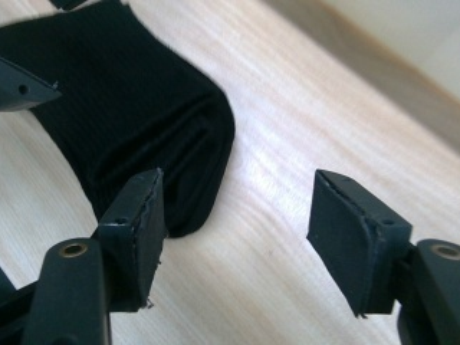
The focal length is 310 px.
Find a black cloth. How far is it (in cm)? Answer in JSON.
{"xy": [138, 118], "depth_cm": 17.6}
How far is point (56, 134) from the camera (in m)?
0.182
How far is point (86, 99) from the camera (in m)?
0.181
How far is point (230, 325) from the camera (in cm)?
15.2
